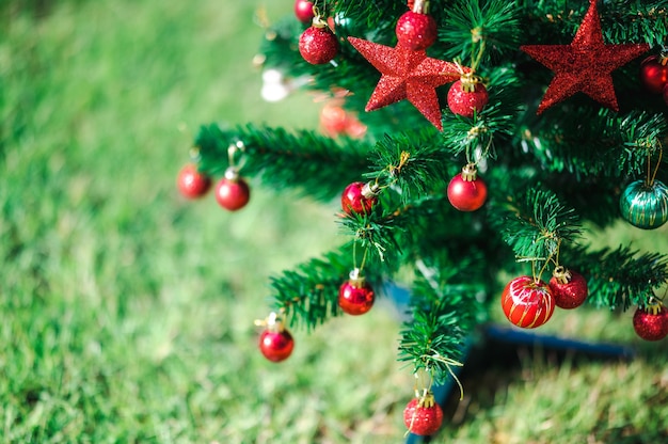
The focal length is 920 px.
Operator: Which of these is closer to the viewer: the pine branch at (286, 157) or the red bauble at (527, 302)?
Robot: red bauble
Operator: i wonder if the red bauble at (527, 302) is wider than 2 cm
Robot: Yep
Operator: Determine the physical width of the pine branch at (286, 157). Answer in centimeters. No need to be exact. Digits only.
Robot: 6
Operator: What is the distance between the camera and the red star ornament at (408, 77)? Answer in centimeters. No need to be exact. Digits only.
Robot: 77
